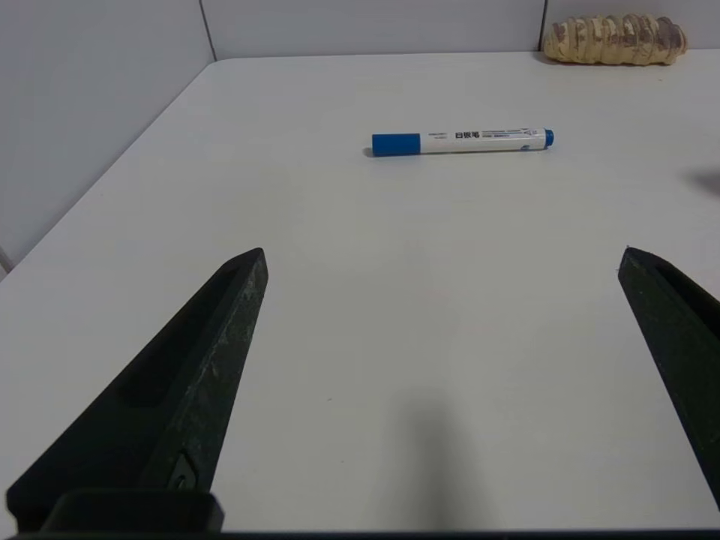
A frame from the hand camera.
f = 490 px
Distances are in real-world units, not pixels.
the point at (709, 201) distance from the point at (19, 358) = 18.1in
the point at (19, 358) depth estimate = 11.0in
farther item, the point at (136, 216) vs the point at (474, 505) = The point at (136, 216)
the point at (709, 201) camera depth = 13.2in
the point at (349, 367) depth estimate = 10.1in
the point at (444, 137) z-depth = 15.9in
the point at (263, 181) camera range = 15.6in
